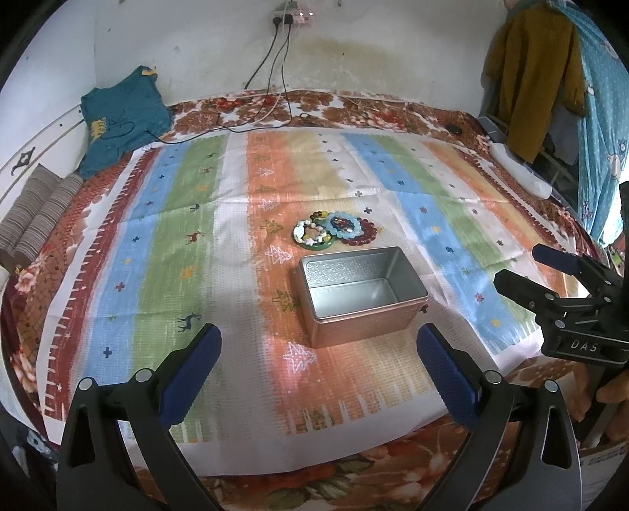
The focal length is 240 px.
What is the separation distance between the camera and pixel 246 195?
46.5cm

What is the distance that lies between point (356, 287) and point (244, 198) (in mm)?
283

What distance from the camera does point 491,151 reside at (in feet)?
2.938

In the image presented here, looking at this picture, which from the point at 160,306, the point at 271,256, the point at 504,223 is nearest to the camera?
the point at 160,306

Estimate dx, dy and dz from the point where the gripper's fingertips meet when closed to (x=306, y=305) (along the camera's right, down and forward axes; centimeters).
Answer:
(-1.5, 1.7, 14.0)

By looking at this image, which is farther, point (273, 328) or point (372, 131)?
point (372, 131)

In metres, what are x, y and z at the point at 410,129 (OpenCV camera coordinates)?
(0.398, -0.566, 0.891)

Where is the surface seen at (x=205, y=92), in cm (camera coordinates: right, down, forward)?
(-52.0, -76.3, 82.0)

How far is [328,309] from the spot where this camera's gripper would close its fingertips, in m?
0.191

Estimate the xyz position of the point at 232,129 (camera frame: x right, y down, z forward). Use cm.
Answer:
(-29.2, -44.1, 69.8)

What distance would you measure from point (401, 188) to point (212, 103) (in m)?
0.865

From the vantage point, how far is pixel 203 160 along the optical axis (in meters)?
0.555

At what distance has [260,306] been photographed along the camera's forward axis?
302 millimetres

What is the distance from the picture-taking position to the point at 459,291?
357 millimetres

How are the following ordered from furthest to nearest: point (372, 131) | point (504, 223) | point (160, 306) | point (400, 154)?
1. point (372, 131)
2. point (400, 154)
3. point (504, 223)
4. point (160, 306)

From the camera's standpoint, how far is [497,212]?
0.570m

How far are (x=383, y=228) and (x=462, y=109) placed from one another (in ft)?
4.123

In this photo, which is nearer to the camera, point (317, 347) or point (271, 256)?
point (317, 347)

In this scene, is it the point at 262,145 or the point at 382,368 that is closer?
the point at 382,368

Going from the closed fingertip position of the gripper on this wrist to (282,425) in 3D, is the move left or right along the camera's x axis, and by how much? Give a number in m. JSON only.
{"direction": "left", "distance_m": 0.037}

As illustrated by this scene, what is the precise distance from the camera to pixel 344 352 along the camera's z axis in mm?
279

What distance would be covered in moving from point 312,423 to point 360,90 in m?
1.260

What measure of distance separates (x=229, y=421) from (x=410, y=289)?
268 mm

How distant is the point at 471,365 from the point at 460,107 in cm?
154.0

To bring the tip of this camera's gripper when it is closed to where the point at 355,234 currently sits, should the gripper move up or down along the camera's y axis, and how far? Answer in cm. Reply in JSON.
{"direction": "up", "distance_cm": 7.8}

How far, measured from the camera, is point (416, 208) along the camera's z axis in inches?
19.50

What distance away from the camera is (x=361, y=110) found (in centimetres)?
89.5
